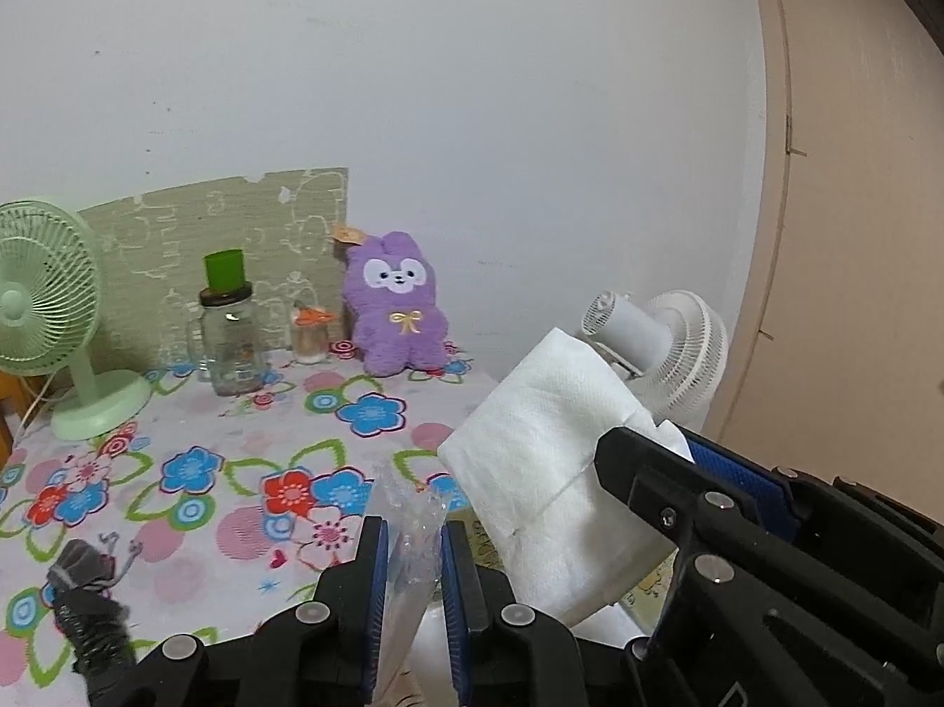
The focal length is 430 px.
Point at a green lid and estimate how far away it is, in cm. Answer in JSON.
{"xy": [222, 265], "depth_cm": 47.0}
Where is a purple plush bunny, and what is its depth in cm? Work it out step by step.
Position in the image: (390, 281)
Edge pixels: (354, 313), (435, 295)
Size in pixels = √((435 − 354)² + (313 − 295)²) = 83 px
Actual size ≈ 11.6 cm
Depth = focal length × actual size ÷ size in pixels = 430 × 11.6 ÷ 83 = 60.1 cm
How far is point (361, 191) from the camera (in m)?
0.59
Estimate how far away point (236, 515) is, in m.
0.37
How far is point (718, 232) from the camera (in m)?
0.80
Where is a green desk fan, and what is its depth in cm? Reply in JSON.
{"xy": [43, 332], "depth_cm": 34.5}
